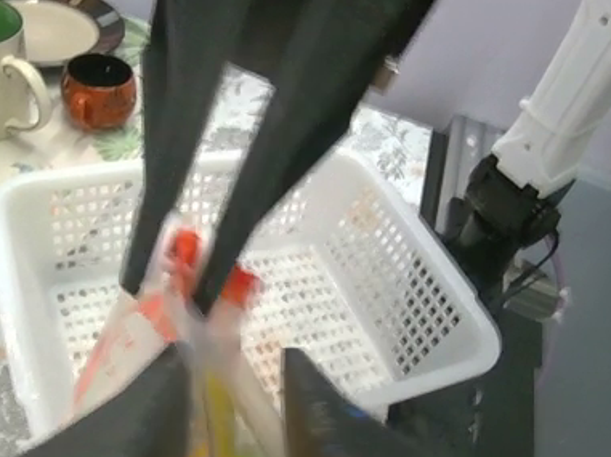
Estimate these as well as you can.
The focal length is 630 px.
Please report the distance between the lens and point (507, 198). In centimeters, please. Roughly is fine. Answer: Roughly 61cm
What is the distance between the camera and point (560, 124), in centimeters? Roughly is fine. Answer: Roughly 55cm
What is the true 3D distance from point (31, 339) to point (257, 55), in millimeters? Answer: Roughly 300mm
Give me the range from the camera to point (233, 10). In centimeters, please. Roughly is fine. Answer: Roughly 12cm
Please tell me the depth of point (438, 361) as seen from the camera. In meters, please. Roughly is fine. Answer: Roughly 0.53m
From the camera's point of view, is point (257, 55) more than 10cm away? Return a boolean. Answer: True
